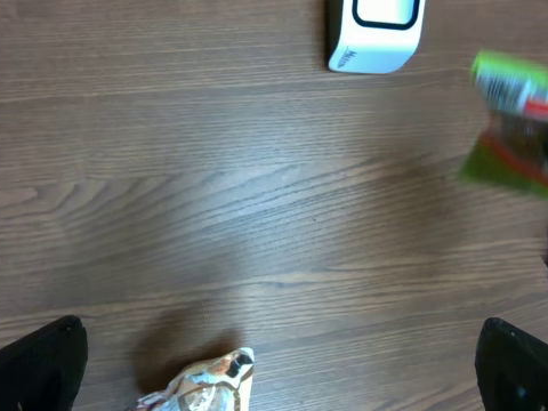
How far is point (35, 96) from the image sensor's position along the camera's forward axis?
14.81 inches

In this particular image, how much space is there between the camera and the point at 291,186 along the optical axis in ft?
1.38

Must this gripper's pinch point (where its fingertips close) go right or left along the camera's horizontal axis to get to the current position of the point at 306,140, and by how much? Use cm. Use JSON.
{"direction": "right", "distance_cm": 3.7}

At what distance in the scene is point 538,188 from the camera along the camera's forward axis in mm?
303

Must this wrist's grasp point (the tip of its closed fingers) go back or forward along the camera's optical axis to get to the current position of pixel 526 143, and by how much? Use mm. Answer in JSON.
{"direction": "forward", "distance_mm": 181}

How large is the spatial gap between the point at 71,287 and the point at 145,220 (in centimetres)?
9.8

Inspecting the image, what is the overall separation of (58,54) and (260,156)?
0.23 metres

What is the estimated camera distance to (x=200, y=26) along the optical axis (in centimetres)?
41.0

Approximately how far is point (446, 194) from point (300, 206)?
0.620ft

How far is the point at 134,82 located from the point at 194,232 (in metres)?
0.17

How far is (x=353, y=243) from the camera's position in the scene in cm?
43.1

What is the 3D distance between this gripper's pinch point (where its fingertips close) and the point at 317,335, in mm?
346

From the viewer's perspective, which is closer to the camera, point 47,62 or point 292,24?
point 47,62

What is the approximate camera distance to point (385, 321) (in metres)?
0.43

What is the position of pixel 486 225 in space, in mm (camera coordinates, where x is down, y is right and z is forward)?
(25, 272, 467)

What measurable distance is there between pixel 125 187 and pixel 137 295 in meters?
0.11

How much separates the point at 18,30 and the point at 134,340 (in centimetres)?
33.8

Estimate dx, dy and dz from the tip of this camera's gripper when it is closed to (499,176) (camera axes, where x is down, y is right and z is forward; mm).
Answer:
(-60, 198, 226)

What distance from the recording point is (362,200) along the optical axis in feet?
1.43

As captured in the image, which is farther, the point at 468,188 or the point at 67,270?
the point at 468,188

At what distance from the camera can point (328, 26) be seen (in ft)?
1.44

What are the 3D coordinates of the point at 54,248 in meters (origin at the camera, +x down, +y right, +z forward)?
(0.043, -0.221, 0.372)

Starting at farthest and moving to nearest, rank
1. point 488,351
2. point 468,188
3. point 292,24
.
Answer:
point 468,188, point 292,24, point 488,351

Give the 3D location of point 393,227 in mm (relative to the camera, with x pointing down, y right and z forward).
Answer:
(27, 143, 442)

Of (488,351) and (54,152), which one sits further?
(54,152)

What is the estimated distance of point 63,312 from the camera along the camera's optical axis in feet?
1.22

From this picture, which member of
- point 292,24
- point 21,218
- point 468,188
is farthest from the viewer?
point 468,188
